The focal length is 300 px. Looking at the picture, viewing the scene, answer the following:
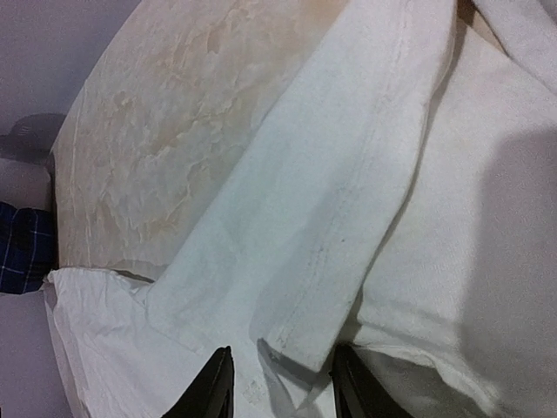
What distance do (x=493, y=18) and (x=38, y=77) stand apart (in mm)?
510

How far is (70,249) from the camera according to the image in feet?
1.05

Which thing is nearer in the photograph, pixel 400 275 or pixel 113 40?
pixel 400 275

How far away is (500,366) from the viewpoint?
63mm

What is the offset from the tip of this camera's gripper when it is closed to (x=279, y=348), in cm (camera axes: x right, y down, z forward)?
(-0.1, -0.2, 0.6)

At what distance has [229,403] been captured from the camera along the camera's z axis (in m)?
0.08

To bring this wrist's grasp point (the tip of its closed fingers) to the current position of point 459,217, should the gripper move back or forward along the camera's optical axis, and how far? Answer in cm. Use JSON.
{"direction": "back", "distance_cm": 1.8}

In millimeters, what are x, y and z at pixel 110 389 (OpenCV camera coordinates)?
(-189, 202, 250)

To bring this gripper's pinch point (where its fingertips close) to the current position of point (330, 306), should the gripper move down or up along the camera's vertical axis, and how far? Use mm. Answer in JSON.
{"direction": "up", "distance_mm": 21}

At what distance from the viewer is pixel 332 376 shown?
9.1cm

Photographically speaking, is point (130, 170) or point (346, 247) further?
point (130, 170)

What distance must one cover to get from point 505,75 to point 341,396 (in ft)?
0.36

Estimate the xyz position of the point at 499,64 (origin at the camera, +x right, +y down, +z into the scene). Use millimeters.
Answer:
(67, -43, 66)

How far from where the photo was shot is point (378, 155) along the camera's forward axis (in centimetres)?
8.9

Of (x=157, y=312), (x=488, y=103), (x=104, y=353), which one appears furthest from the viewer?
(x=104, y=353)

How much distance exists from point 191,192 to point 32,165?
47.4 cm

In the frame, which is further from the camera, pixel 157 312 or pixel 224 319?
pixel 157 312

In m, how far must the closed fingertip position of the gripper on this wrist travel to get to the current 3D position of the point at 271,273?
0.03

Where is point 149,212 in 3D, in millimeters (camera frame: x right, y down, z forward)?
(-84, 3, 178)

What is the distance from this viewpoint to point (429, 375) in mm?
76

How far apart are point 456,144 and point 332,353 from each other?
0.08 m

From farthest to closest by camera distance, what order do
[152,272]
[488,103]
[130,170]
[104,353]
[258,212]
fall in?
[104,353] → [130,170] → [152,272] → [258,212] → [488,103]

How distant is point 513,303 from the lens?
2.51 inches

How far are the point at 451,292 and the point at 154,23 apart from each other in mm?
268

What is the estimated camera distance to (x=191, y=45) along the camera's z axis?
0.16 m

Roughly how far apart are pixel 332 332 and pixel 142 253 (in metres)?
0.15

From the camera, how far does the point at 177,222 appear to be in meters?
0.16
